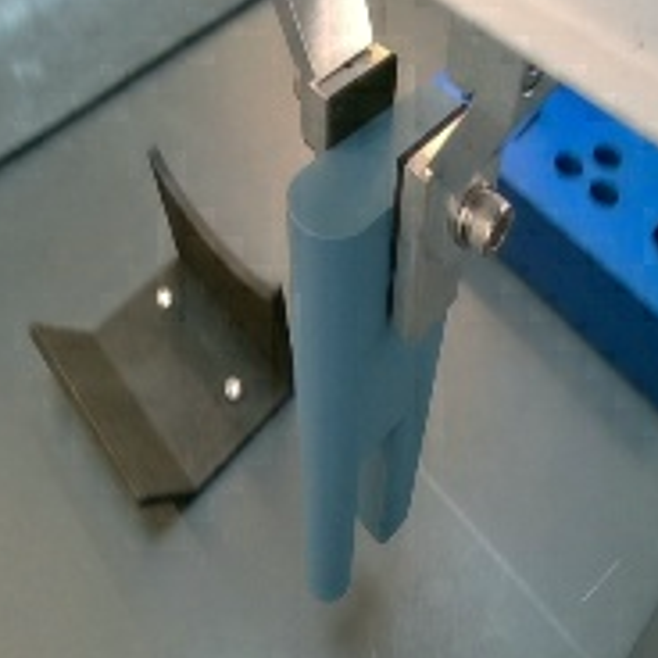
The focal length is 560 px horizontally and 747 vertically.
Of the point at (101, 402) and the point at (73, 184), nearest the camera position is the point at (101, 402).
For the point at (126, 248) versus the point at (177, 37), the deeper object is the point at (177, 37).
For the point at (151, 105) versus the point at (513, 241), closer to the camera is the point at (513, 241).
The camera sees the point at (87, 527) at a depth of 0.32 meters.
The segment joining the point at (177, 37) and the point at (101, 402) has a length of 0.30 meters.
